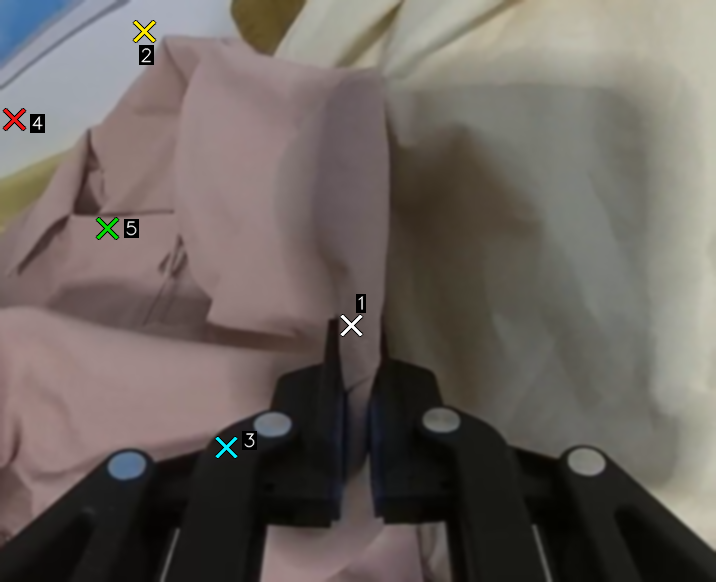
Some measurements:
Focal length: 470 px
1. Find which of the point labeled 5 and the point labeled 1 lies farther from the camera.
the point labeled 5
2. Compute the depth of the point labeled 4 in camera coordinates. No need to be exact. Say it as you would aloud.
three hundred twenty-eight millimetres
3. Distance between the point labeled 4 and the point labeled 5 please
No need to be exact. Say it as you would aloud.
one hundred ninety millimetres
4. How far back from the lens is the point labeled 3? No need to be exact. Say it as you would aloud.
seventy-three millimetres
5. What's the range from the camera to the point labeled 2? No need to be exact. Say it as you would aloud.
two hundred thirty-one millimetres
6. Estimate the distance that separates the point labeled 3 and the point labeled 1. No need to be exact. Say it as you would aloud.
forty-one millimetres
